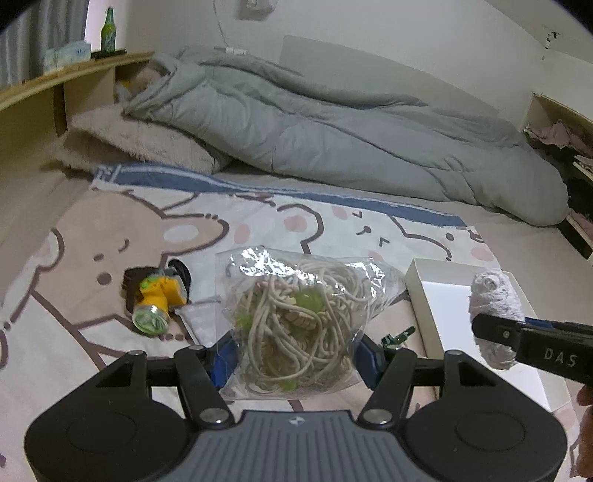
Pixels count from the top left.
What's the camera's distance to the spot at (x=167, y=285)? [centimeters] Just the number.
33.8
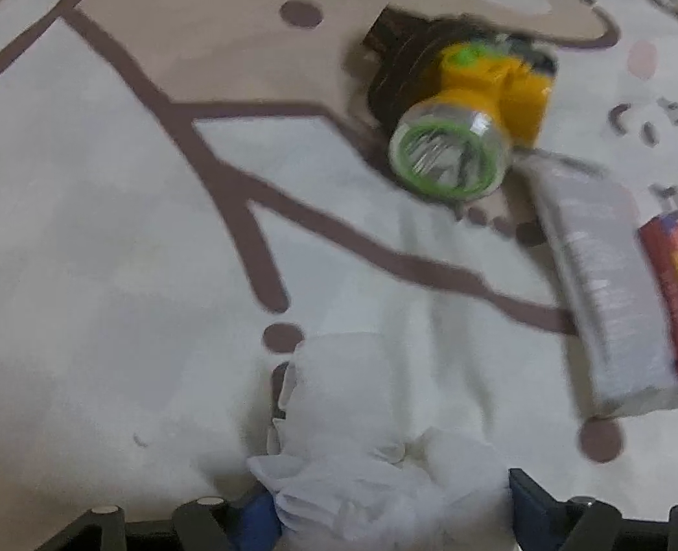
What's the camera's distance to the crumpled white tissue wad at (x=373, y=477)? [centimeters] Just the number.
11.9
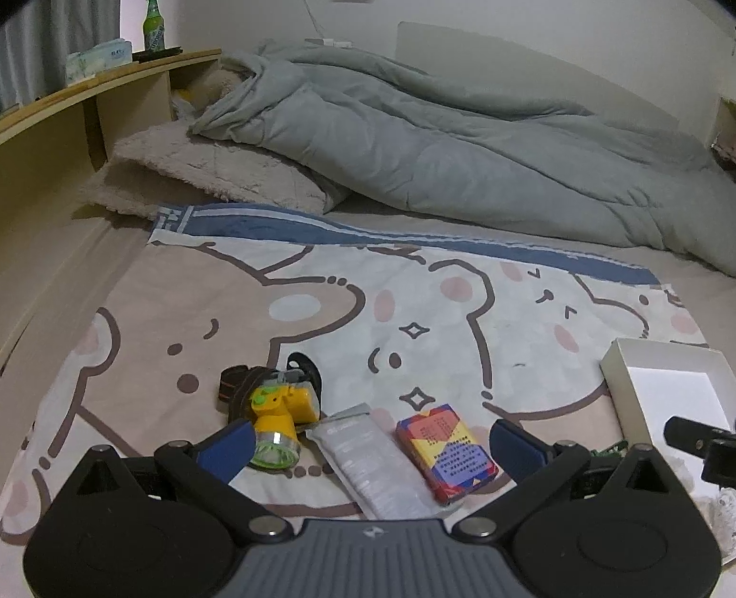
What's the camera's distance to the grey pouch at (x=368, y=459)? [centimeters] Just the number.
28.6
